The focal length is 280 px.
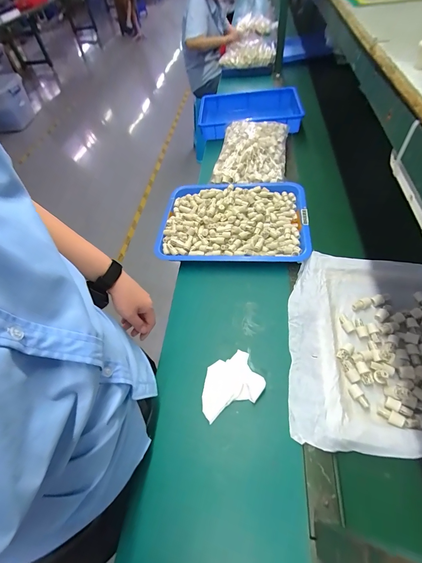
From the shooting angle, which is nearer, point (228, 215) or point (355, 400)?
point (355, 400)

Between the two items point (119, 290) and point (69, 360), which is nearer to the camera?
point (69, 360)

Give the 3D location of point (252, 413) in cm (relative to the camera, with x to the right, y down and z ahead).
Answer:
(8.2, 26.1, 55.2)

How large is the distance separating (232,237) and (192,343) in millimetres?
326

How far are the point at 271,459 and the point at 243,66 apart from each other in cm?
207.1

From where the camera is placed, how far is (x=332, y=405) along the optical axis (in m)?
0.526

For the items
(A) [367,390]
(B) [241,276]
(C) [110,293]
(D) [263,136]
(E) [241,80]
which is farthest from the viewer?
(E) [241,80]

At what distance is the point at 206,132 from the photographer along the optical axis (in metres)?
1.320

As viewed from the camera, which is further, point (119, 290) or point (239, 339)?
point (239, 339)

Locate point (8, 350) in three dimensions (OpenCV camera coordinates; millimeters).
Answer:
(-149, 51, 205)

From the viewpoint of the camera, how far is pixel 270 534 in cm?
46.2

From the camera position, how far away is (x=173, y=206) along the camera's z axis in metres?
0.919

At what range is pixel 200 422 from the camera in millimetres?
573

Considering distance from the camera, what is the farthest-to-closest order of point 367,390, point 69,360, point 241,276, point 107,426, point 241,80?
point 241,80 > point 241,276 > point 367,390 > point 107,426 > point 69,360

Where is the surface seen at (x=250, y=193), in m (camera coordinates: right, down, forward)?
(0.128, -0.283, 0.899)

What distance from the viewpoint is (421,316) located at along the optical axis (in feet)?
2.027

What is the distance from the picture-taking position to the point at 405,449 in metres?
0.469

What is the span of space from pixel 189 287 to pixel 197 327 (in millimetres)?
122

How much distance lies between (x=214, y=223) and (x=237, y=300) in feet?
0.831

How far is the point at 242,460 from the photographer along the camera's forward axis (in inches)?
20.70

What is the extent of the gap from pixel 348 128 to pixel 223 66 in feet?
5.535

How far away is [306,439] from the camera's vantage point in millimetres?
505

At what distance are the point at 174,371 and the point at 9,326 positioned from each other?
1.489 feet
